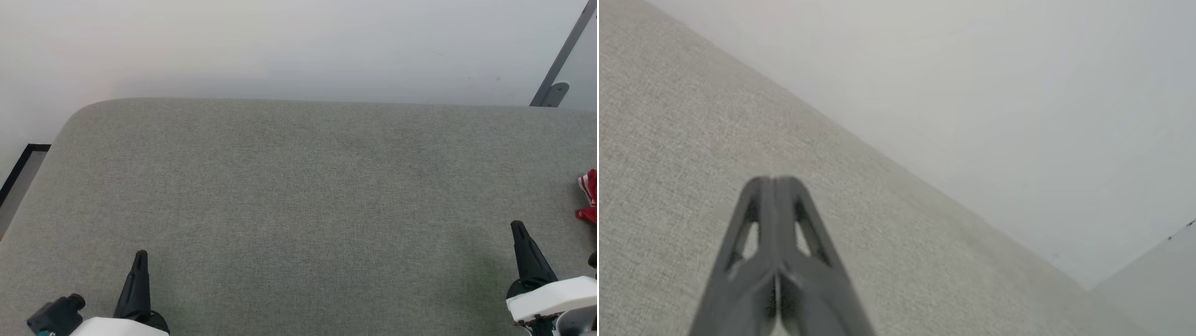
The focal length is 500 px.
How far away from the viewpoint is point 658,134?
287mm

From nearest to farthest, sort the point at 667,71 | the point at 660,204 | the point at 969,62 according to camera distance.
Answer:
1. the point at 660,204
2. the point at 667,71
3. the point at 969,62

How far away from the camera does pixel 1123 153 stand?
79.6 centimetres

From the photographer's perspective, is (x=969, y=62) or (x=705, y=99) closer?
(x=705, y=99)

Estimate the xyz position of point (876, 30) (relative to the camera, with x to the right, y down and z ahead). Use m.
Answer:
(-0.026, -0.177, 0.640)

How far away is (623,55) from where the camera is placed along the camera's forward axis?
0.32m

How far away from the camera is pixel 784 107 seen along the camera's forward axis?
436 millimetres

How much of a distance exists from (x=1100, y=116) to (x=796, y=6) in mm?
440

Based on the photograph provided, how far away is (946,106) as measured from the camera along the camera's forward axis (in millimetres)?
719

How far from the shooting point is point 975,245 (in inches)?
19.13

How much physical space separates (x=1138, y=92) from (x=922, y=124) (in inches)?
11.08

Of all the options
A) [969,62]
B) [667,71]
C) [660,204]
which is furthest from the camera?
[969,62]

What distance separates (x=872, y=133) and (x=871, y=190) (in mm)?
310

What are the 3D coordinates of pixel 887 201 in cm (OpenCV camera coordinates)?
(-0.9, 2.6, 43.2)

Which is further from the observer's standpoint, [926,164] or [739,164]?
[926,164]

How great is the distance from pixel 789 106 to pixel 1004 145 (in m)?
0.41

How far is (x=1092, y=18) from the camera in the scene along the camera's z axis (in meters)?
0.67

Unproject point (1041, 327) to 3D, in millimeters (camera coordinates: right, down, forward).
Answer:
(112, 127, 455)

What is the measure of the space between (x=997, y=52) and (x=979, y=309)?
0.38 m

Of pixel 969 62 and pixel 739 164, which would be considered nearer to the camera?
pixel 739 164

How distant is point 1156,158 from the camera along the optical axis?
0.81m

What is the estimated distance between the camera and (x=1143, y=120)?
0.77 meters

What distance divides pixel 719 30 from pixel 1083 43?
1.526 ft
